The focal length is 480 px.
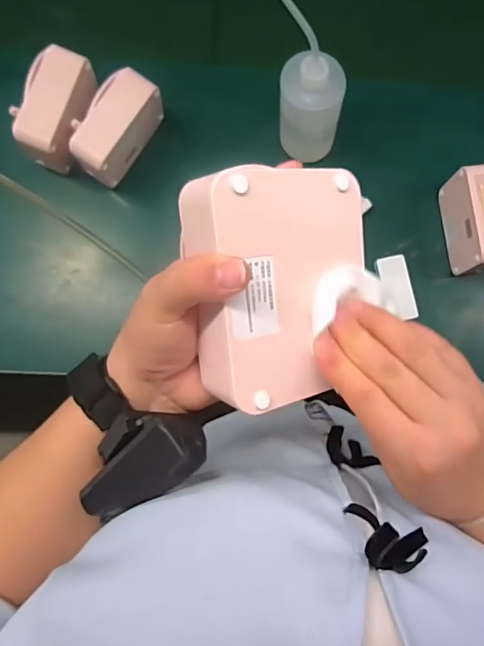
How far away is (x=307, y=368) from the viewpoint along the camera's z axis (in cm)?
27.0

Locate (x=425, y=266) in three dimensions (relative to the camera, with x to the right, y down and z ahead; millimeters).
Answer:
(264, -80, 646)

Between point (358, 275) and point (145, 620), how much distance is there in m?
0.20

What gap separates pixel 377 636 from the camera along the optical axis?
20.1 cm

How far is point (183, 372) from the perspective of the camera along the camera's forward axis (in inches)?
11.33

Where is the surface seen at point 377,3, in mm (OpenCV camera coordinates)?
(198, -454, 665)

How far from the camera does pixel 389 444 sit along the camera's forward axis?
24.3 centimetres

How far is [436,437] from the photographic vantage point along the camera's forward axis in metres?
0.23

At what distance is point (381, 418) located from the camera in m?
0.24

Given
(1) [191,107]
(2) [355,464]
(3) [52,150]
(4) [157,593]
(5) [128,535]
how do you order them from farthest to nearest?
(1) [191,107], (3) [52,150], (2) [355,464], (5) [128,535], (4) [157,593]

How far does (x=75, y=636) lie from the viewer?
195 millimetres

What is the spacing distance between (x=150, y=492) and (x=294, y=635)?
0.11m

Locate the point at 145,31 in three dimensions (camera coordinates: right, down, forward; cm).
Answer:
(-12.4, -40.5, 70.1)

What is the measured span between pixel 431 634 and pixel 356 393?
0.12 metres

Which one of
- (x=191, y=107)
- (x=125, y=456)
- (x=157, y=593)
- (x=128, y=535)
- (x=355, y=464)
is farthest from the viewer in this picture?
(x=191, y=107)

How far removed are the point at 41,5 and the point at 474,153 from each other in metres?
0.66

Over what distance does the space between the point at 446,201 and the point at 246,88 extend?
0.32 m

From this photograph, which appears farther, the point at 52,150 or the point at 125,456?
the point at 52,150

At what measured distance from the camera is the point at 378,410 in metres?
0.25

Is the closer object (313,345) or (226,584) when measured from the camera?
(226,584)

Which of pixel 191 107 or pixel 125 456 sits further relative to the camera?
pixel 191 107

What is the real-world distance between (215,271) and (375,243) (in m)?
0.49

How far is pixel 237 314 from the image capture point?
248mm
